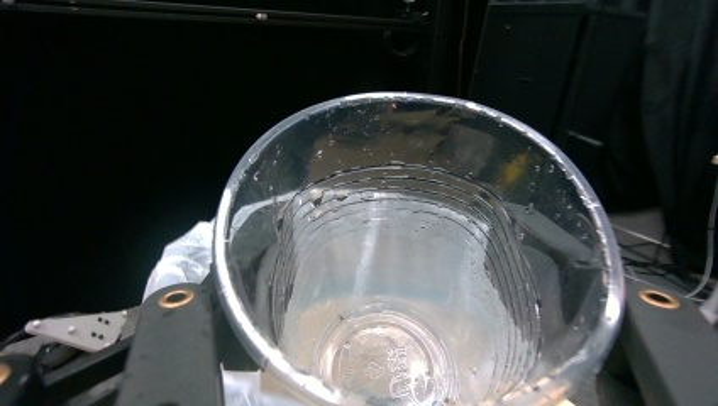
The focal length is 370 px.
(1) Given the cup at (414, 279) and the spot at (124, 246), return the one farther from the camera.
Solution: The spot at (124, 246)
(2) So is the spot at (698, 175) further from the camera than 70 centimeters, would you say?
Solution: Yes
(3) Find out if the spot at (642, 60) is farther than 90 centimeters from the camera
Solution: Yes
